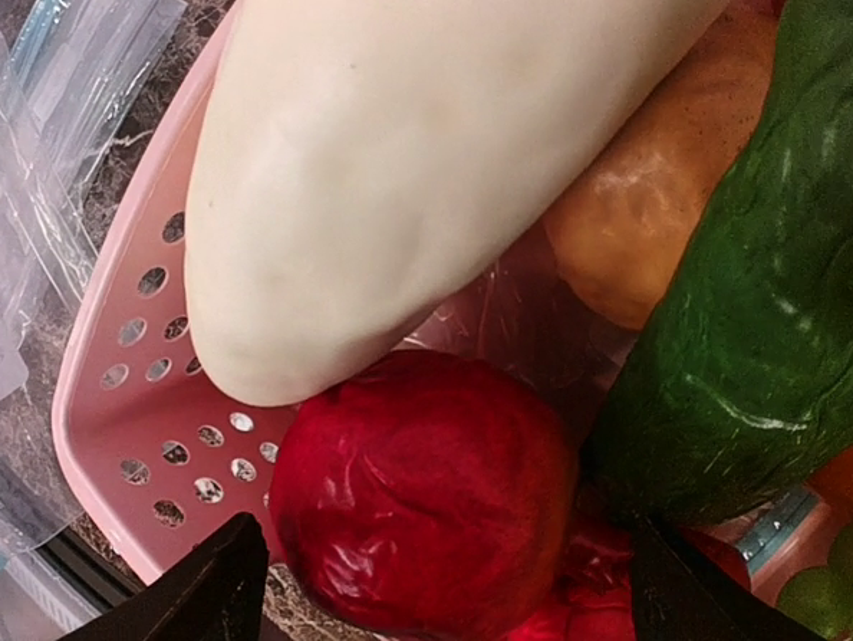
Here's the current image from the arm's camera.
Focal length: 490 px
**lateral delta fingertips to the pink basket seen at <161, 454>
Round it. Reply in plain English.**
Around 8cm to the left.

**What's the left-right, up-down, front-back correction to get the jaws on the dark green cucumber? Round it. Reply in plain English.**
I'd say 4cm to the right, 6cm up and 2cm back.

